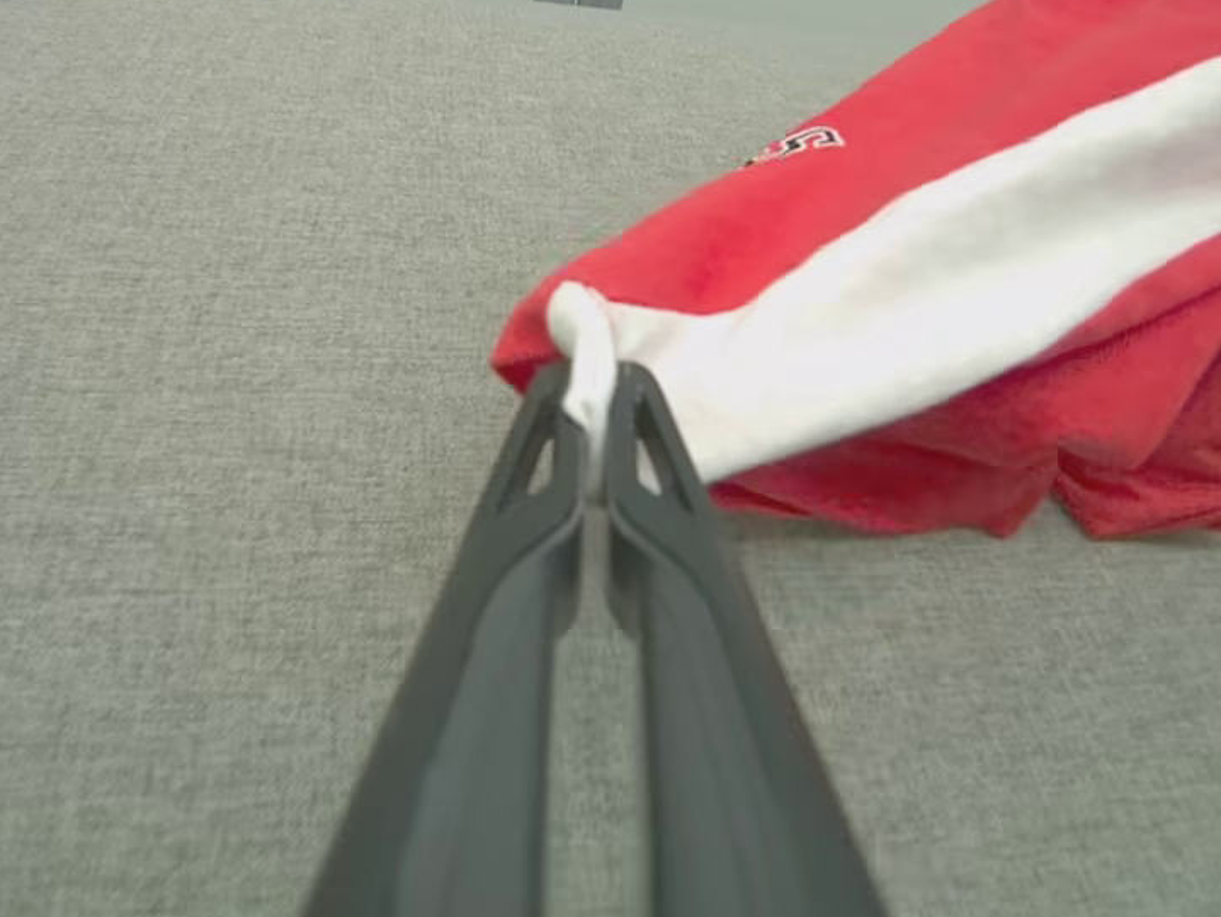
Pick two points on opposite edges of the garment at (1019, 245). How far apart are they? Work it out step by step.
Real span ≈ 11.4 cm
Edges: (917, 48), (1168, 529)
Span in the image = √((1168 − 917)² + (529 − 48)²) = 543 px
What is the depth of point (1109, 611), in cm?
16.2
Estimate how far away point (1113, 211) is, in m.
0.145
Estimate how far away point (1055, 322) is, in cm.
13.7
